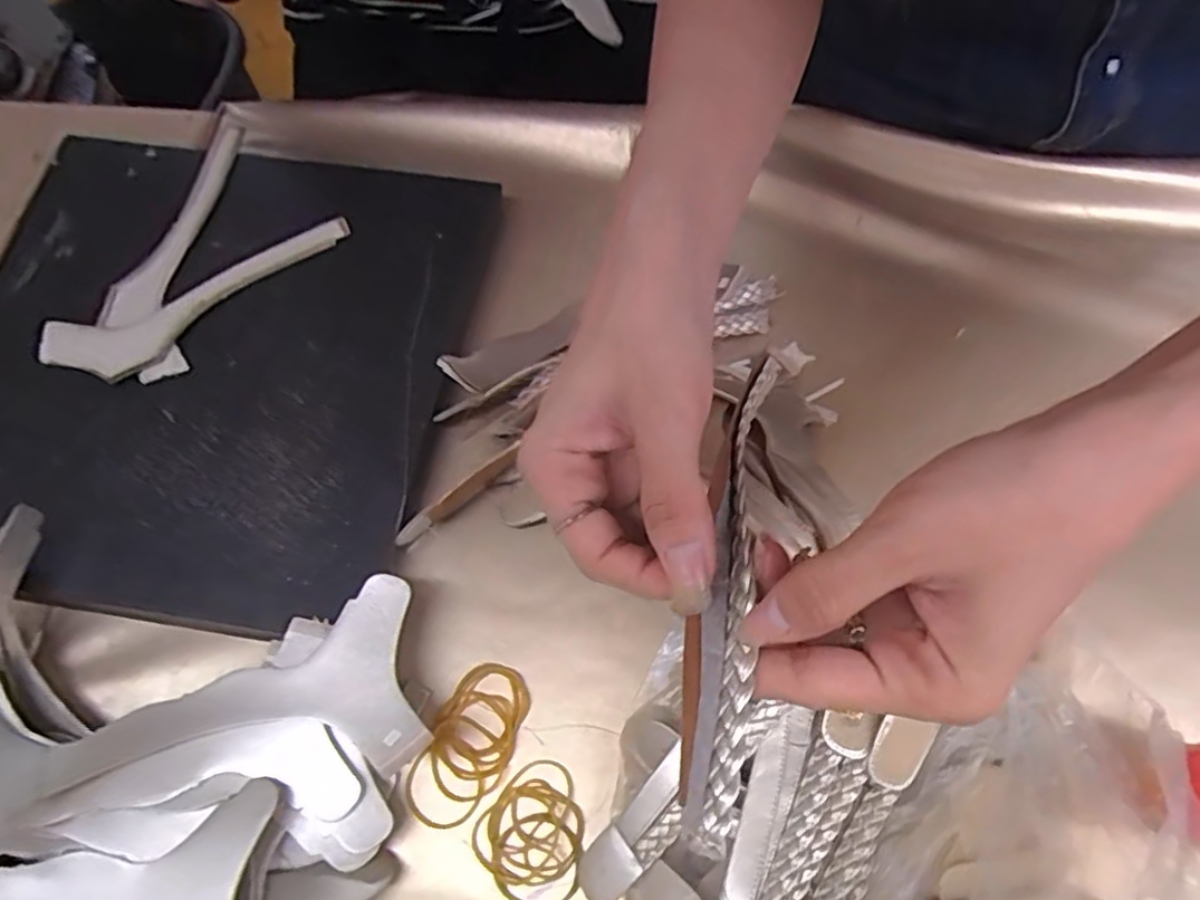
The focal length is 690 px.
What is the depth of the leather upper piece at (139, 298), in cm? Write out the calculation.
Opposite edges: (244, 129), (43, 365)
True size ≈ 19.5 cm
Size in the image = √((244 - 43)² + (365 - 129)²) = 310 px
Depth = focal length × true size / size in the image = 690 × 19.5 / 310 = 43.4 cm
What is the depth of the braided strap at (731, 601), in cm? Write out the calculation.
Opposite edges: (746, 382), (719, 859)
True size ≈ 15.8 cm
Size in the image = √((746 - 719)² + (859 - 382)²) = 478 px
Depth = focal length × true size / size in the image = 690 × 15.8 / 478 = 22.8 cm
